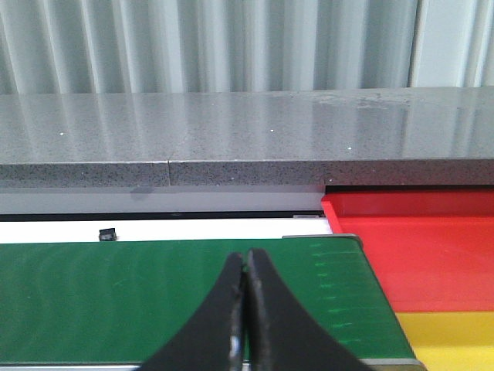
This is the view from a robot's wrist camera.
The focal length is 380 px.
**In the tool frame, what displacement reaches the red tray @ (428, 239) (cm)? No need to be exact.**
The fingertips will meet the red tray @ (428, 239) after a gripper-frame move of 23 centimeters to the right, 18 centimeters down and 33 centimeters forward.

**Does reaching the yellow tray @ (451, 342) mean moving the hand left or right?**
Should be right.

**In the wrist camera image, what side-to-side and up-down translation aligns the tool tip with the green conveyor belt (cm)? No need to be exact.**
The move is 12 centimeters to the left and 13 centimeters down.

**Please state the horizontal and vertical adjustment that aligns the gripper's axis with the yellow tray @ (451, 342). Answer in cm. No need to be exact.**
The sideways and vertical offset from the gripper's axis to the yellow tray @ (451, 342) is 17 centimeters to the right and 18 centimeters down.

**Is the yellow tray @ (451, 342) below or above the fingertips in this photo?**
In the photo, the yellow tray @ (451, 342) is below the fingertips.

